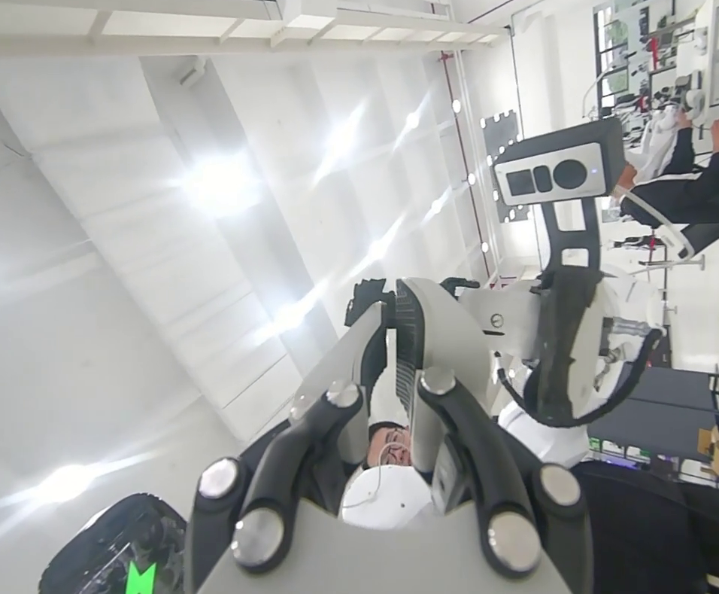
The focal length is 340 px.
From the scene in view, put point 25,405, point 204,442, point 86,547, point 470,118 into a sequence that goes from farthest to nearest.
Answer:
1. point 470,118
2. point 204,442
3. point 25,405
4. point 86,547

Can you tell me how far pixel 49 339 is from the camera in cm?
500.0

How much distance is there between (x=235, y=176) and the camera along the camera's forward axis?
5446mm

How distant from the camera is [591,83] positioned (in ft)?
17.052

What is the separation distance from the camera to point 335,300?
6.050 m

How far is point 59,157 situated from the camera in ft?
16.411

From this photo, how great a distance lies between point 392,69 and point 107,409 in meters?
7.615

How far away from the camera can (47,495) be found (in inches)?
188.85

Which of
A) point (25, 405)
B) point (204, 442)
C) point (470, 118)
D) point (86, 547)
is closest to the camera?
point (86, 547)

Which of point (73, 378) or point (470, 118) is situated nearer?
point (73, 378)

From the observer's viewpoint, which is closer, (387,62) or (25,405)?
(25,405)

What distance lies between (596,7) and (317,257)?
582.9 cm

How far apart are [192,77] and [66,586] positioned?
246.92 inches

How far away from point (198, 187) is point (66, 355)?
3.003 meters

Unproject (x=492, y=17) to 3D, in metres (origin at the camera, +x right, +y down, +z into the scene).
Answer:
(2.530, -5.240, 6.145)

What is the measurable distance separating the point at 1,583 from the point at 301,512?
6534mm

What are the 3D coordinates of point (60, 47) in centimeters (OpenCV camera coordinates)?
(-365.1, -308.2, 453.8)

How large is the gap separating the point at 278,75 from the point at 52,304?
4733 millimetres

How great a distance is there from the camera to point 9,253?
482.8 cm

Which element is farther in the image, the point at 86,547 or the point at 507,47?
the point at 507,47

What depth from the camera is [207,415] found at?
19.025 ft

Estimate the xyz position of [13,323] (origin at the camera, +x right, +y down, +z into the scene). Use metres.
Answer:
(-4.345, 0.341, 4.696)

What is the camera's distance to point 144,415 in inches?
216.01
